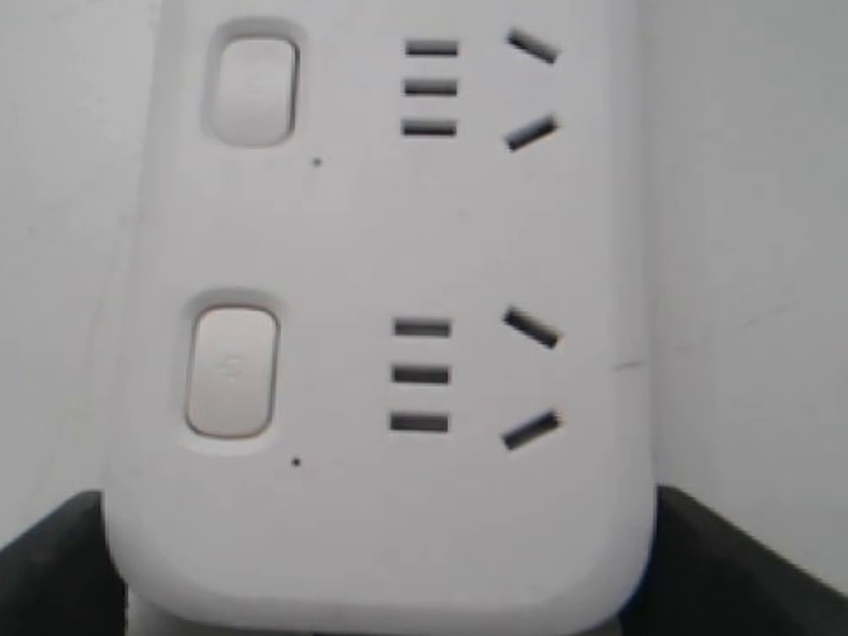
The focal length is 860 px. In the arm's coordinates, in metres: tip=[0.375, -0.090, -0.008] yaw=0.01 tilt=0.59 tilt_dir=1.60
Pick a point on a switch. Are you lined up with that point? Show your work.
Switch: at (234, 338)
Going straight down, the gripper lands at: (381, 586)
Error right in the image ≈ -0.018 m
Error up in the image ≈ 0.028 m
Image right, in the arm's axes = (cos(yaw), sin(yaw)) = (cos(0.01), sin(0.01)) = (1.000, 0.010)
Image up, in the arm's axes = (-sin(yaw), cos(yaw)) = (-0.010, 1.000)
Move = error right × image right + error up × image up = -0.018 × (1.000, 0.010) + 0.028 × (-0.010, 1.000) = (-0.018, 0.028) m
New position = tip + move = (0.375, -0.090) + (-0.018, 0.028) = (0.357, -0.062) m
Length of the move = √((-0.018)² + 0.028²) = 0.033 m
Lined up (within 0.02 m)? 0.033 ≥ 0.02, so no
